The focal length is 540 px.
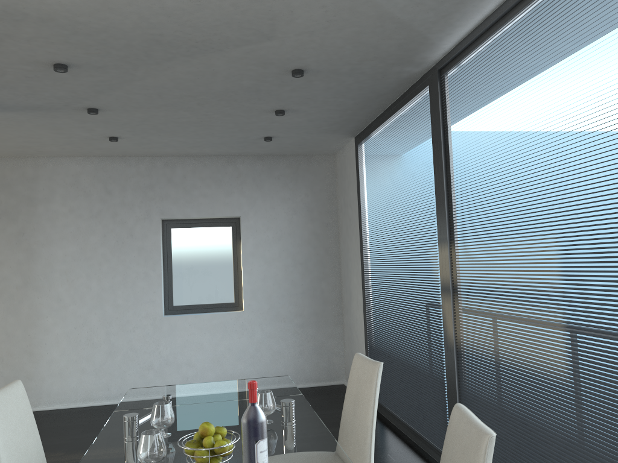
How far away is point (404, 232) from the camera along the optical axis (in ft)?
13.9

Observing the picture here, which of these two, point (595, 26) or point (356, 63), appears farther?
point (356, 63)

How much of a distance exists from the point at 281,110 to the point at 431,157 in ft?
4.59

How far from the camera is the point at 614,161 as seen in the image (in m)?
2.06

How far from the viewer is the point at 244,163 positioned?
6217 mm

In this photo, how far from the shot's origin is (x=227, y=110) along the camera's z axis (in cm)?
439

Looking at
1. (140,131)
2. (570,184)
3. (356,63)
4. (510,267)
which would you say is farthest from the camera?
(140,131)

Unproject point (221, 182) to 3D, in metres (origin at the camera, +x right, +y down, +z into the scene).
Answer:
(-1.00, -0.56, 6.16)

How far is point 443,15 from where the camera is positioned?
2.85 m

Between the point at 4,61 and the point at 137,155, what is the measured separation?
2778mm

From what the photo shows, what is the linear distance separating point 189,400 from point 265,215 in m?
3.61

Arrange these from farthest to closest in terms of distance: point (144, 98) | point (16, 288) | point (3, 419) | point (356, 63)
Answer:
point (16, 288)
point (144, 98)
point (356, 63)
point (3, 419)

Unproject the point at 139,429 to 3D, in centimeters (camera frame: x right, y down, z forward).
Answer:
(-73, 85, 230)

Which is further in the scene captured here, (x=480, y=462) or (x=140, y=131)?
(x=140, y=131)

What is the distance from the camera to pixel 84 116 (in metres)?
4.38

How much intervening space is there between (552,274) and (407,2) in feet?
4.92

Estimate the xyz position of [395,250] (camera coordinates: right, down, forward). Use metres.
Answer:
(0.72, 0.16, 4.49)

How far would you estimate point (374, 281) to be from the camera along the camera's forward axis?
16.5ft

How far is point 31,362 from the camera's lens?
223 inches

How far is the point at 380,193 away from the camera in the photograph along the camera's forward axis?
481 cm

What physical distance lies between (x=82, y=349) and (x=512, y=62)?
5085 millimetres

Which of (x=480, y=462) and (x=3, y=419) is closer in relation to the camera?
(x=480, y=462)

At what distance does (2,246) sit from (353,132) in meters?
3.89
